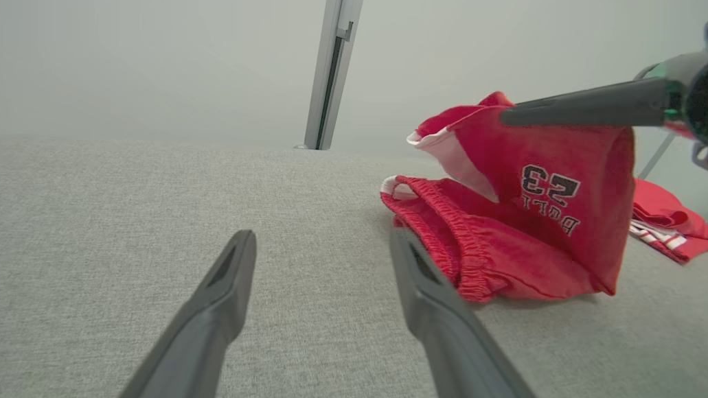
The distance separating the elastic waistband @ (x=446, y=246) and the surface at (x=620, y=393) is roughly 14.5 cm.
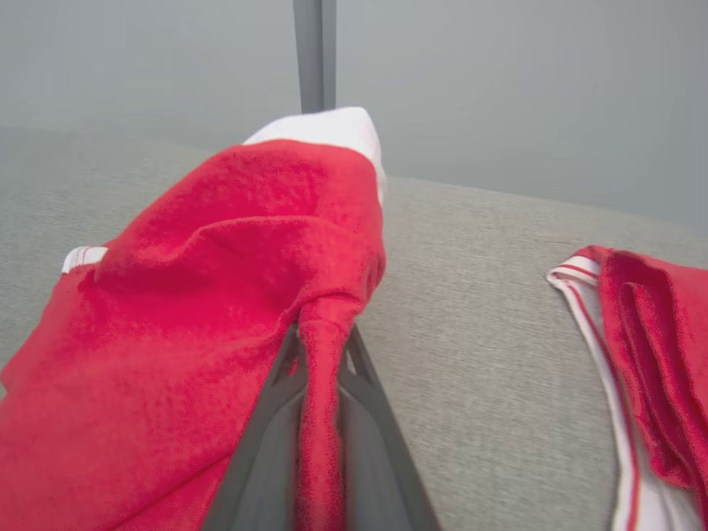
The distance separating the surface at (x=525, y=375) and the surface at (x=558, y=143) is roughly 44.0 cm.
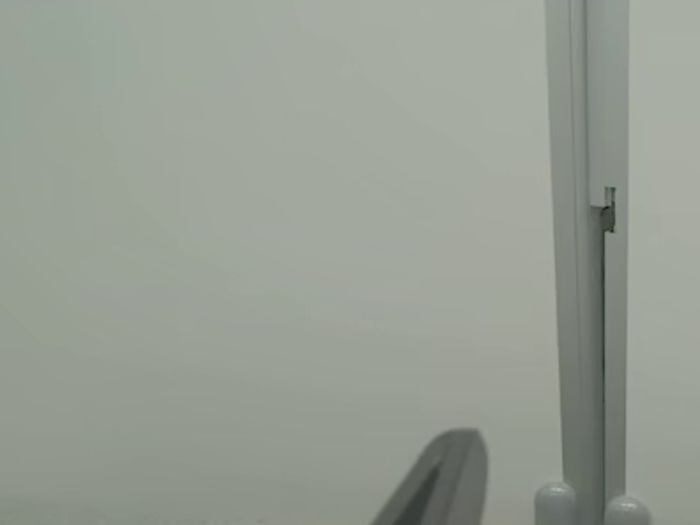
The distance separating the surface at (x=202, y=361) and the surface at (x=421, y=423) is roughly 21.1 cm.
